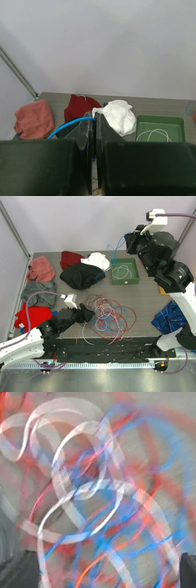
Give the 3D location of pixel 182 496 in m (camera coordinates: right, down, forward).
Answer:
(0.085, 0.007, 0.386)

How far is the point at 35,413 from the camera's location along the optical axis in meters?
0.305

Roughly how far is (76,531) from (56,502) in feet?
0.096

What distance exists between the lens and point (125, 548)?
329 mm

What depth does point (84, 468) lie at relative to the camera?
0.319 m

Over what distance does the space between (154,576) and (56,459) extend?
136mm

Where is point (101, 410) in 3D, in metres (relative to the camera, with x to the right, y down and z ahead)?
(0.003, -0.071, 0.351)

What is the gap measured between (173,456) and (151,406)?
55 mm

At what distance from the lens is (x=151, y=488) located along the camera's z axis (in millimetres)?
362

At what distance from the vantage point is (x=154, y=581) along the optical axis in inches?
13.28

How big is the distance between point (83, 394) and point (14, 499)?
11.9cm

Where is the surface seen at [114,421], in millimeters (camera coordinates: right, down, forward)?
(16, -62, 357)

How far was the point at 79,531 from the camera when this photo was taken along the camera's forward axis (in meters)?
0.298

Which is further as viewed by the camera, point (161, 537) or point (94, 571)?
point (161, 537)

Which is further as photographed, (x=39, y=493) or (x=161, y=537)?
(x=161, y=537)

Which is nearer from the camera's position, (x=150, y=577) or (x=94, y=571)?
(x=94, y=571)

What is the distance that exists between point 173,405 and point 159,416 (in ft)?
0.092

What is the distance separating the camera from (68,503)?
0.305m

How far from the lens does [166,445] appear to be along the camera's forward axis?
1.280 feet

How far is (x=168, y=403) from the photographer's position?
1.335 ft

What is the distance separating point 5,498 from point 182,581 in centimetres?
17.7
